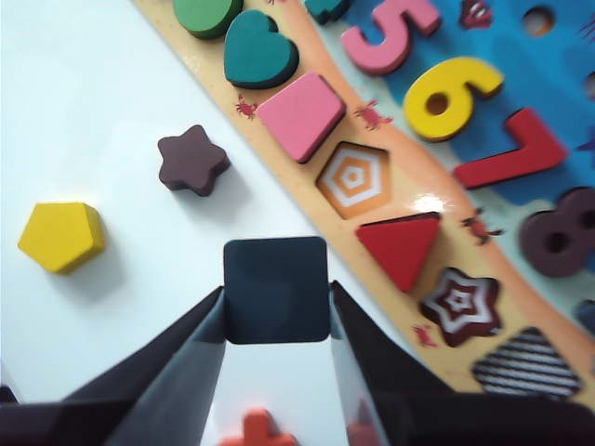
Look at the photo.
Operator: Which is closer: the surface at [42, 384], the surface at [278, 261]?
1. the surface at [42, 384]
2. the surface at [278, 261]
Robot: 2
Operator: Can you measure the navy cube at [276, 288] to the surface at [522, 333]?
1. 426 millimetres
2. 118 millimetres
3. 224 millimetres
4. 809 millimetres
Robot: 2
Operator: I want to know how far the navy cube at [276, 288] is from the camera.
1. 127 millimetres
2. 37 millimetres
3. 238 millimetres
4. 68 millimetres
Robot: 1
